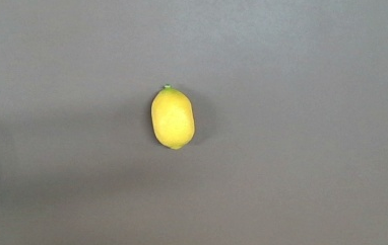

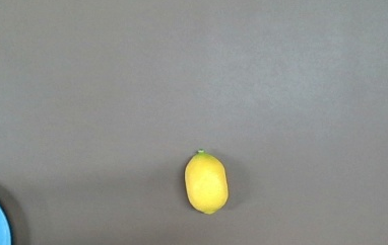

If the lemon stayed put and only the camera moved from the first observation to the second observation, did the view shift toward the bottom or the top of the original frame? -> the top
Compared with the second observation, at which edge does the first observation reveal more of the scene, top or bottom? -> bottom
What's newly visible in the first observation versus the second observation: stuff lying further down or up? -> down
